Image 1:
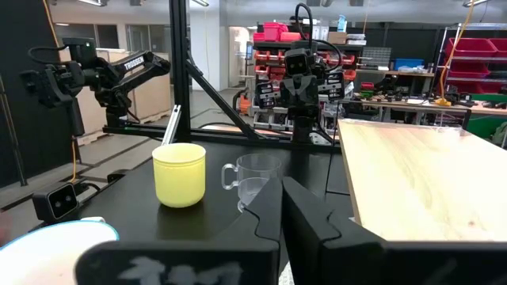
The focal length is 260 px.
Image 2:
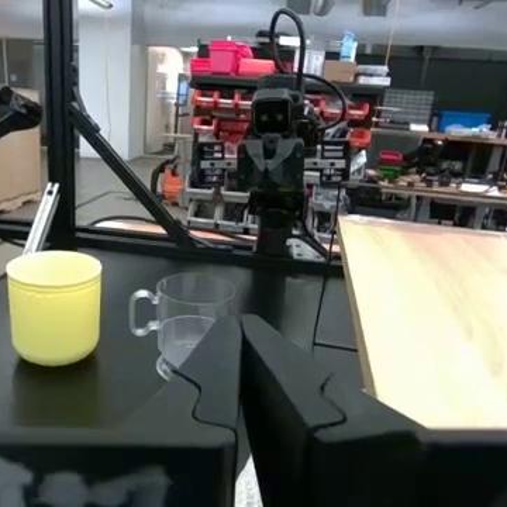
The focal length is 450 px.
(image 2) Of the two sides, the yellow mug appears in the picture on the left.
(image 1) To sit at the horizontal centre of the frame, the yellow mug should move right.
